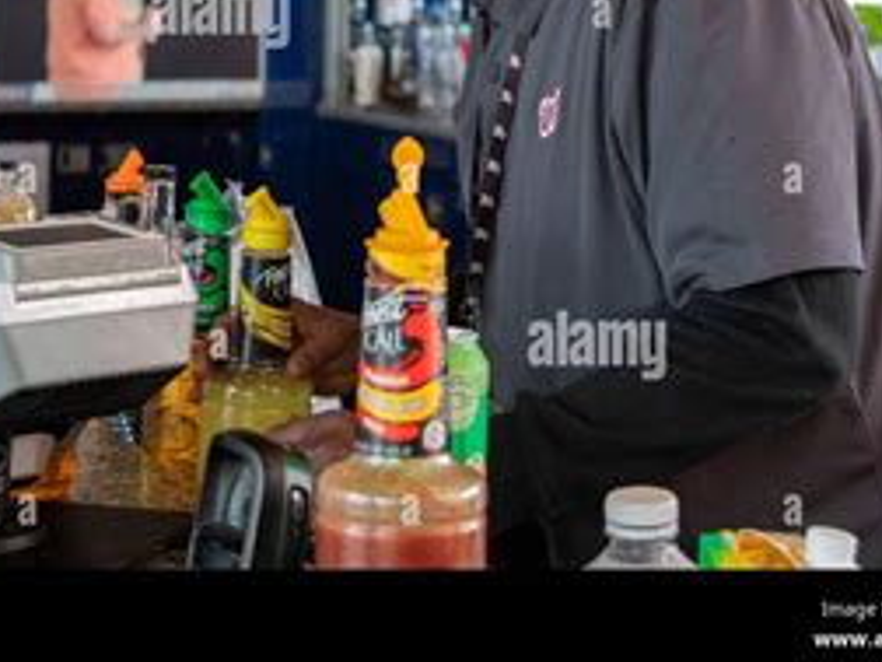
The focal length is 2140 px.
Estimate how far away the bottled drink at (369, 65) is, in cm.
624.2
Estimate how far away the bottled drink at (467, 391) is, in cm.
122.1
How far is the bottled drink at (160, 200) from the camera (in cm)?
193.9
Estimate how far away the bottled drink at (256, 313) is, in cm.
155.4
